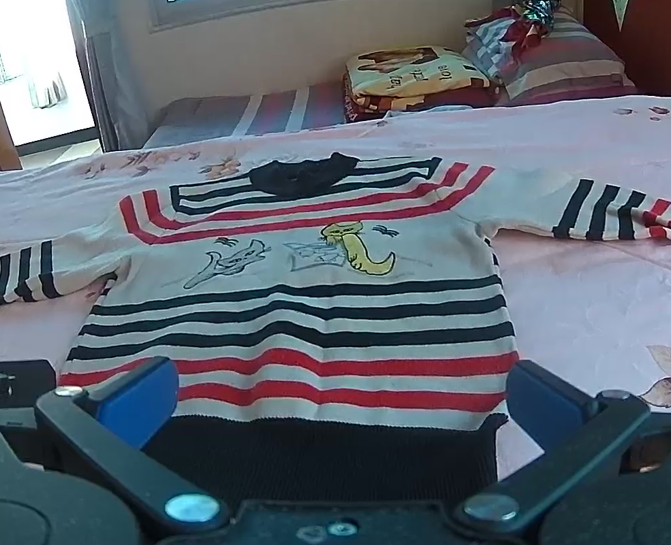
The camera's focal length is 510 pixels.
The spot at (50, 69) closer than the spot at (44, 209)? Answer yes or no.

no

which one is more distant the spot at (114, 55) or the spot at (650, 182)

the spot at (114, 55)

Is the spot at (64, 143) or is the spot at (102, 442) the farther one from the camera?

the spot at (64, 143)

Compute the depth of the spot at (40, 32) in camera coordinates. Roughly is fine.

roughly 3.1 m

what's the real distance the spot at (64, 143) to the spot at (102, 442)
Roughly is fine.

roughly 4.1 m

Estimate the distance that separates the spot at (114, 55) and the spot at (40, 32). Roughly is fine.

roughly 1.9 m

